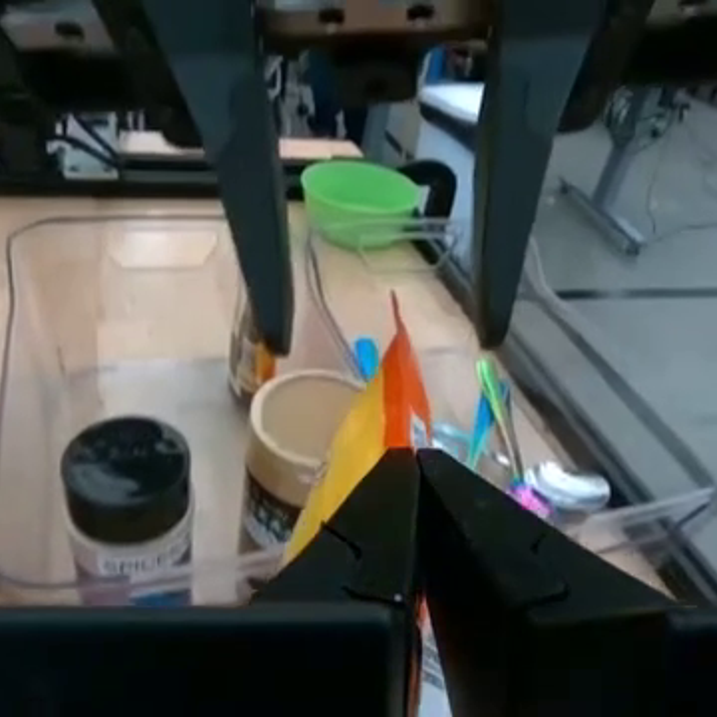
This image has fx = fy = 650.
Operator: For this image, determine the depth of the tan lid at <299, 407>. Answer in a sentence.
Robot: The z-distance from the camera to the tan lid at <299, 407> is 26.9 centimeters.
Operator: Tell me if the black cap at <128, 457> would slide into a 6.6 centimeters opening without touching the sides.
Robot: yes
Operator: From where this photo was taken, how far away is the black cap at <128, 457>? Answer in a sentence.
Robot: From the lens, the black cap at <128, 457> is about 23.0 centimeters away.
